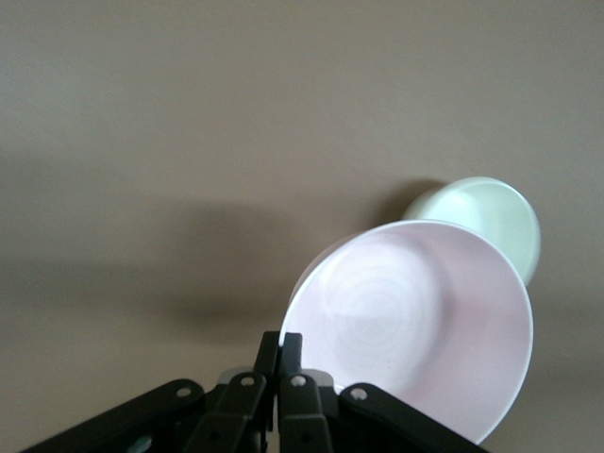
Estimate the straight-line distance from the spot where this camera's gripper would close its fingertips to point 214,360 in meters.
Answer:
0.17

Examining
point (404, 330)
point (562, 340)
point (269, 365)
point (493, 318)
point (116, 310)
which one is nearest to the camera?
point (269, 365)

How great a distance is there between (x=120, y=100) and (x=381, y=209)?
22.2 cm

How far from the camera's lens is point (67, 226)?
10.70 inches

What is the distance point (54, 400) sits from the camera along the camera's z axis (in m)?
0.29

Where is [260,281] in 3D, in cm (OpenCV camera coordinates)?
(-3.8, 4.3, 30.8)

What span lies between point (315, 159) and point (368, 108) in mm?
61

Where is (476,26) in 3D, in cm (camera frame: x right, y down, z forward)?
(14.4, -17.1, 30.5)

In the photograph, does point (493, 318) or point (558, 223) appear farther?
point (558, 223)

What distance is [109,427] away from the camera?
96 mm

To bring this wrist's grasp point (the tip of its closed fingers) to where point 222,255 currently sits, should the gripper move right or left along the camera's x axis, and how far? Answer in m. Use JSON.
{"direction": "left", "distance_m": 0.057}

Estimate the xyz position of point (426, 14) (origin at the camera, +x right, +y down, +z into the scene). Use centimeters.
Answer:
(9.9, -17.7, 29.6)

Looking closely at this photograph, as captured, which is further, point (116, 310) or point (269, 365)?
point (116, 310)

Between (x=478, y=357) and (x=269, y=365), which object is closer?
(x=269, y=365)

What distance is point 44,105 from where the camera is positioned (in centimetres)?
25.5

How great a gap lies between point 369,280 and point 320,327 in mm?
35

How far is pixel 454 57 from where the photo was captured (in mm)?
307

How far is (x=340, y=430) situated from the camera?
10.9 cm

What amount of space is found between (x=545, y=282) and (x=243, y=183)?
12.11 inches

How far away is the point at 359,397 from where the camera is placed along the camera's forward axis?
0.358 ft

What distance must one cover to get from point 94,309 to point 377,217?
24.3 cm

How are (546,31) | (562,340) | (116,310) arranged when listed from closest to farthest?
(116,310)
(546,31)
(562,340)

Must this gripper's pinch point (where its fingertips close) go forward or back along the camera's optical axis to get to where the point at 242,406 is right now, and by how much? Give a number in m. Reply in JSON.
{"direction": "back", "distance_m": 0.058}

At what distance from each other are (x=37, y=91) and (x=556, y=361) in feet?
1.71

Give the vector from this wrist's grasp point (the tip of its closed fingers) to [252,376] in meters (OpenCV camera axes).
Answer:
(-0.007, -0.013, -0.041)

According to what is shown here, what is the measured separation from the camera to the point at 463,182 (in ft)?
0.99

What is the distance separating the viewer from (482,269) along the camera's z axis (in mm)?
173
